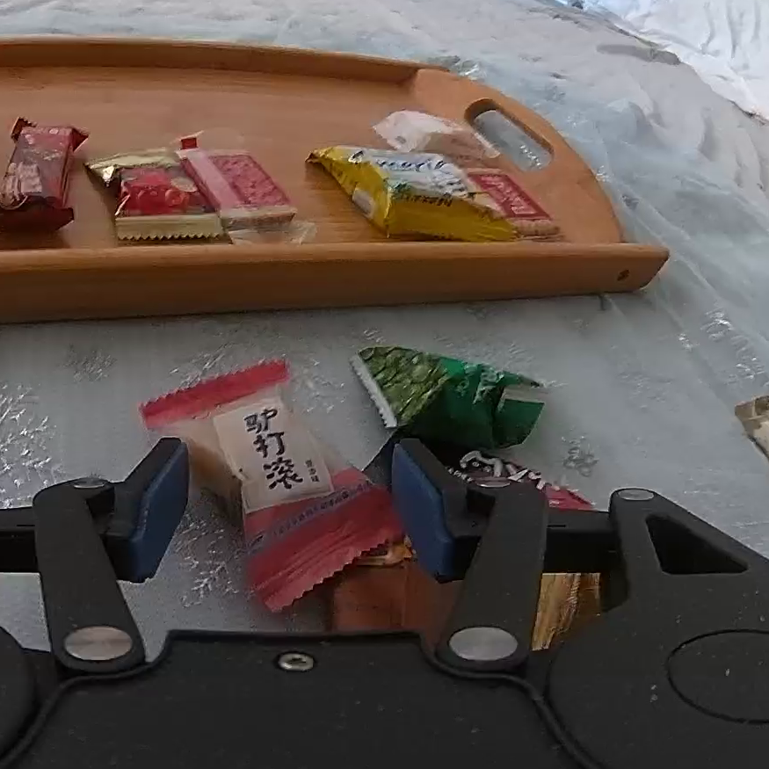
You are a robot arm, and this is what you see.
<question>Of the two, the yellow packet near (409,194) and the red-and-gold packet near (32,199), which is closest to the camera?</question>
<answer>The red-and-gold packet</answer>
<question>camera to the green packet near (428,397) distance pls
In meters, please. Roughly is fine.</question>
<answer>0.18 m</answer>
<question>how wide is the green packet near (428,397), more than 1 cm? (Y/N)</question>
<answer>Y</answer>
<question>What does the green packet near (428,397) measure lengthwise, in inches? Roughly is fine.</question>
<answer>2 in</answer>
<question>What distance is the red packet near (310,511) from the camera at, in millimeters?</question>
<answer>143 mm</answer>
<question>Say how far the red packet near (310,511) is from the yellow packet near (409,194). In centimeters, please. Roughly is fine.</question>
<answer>16 cm</answer>
